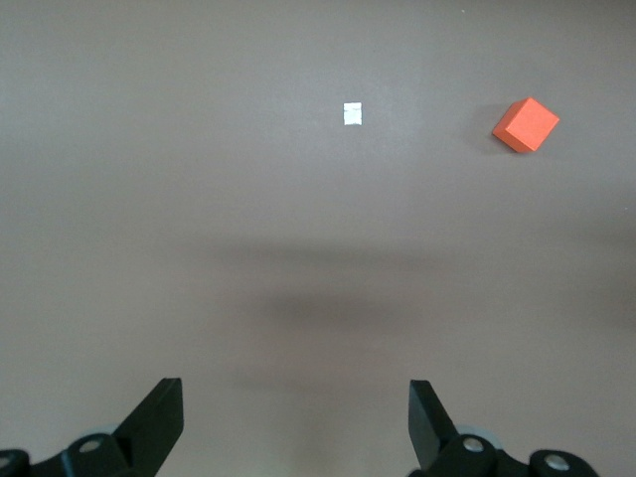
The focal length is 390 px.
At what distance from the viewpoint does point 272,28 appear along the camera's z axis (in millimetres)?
520

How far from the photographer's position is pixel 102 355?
0.634 metres

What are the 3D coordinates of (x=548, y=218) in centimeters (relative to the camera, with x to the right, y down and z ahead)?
(32.6, -3.6, 55.0)

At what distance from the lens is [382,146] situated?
543mm

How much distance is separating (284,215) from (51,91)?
1.252ft

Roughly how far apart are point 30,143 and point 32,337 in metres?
0.316

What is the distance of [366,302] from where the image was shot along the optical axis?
0.590m

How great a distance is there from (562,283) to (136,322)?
0.662 meters

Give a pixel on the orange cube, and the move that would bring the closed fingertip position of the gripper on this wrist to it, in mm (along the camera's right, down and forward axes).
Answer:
(526, 123), offset (270, -213, 320)

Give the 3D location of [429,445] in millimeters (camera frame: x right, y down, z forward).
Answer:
(35, 65, 122)

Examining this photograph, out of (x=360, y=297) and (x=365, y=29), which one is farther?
(x=360, y=297)

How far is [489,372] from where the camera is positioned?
601mm

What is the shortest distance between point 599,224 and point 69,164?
783 millimetres

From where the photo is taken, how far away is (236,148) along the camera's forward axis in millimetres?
555

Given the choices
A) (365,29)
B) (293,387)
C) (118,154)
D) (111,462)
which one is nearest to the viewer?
(111,462)

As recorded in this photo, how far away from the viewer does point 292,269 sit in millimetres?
586

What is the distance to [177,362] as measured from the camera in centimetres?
62.8
